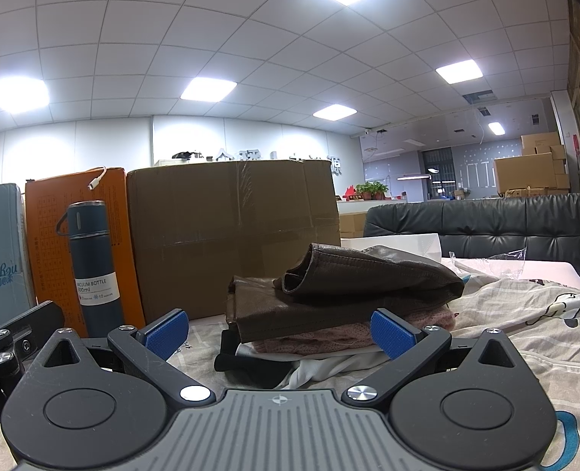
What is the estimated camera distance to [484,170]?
4799 mm

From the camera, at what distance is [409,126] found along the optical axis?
4.892 metres

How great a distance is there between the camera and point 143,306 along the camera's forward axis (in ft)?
1.397

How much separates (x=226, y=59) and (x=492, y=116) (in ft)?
14.926

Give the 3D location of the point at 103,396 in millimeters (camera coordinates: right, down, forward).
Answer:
(-44, 38, 48)

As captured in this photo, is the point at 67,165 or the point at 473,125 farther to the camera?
the point at 473,125

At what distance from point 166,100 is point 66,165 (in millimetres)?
1600

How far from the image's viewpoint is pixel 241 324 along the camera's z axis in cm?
23.8

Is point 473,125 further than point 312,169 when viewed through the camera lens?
Yes

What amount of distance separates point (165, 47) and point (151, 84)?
0.749 m

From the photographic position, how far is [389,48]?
2442 millimetres

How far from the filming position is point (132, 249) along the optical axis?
412 millimetres

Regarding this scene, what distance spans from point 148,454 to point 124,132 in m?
4.203

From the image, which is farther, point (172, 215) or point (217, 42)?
point (217, 42)

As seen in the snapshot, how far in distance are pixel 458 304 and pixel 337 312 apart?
19.9 cm

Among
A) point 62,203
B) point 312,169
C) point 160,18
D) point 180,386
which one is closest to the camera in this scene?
point 180,386

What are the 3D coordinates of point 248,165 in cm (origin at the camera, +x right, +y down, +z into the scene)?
(-7.6, -12.8, 50.5)

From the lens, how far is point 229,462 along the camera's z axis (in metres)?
0.038

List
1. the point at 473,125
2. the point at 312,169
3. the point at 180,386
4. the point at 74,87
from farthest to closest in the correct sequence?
the point at 473,125 > the point at 74,87 > the point at 312,169 > the point at 180,386

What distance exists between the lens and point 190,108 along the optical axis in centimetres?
359.3

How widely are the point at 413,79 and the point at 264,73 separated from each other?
78.15 inches

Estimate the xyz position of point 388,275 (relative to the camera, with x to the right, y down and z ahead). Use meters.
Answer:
(0.092, 0.036, 0.252)

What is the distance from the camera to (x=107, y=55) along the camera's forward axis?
1.838 metres
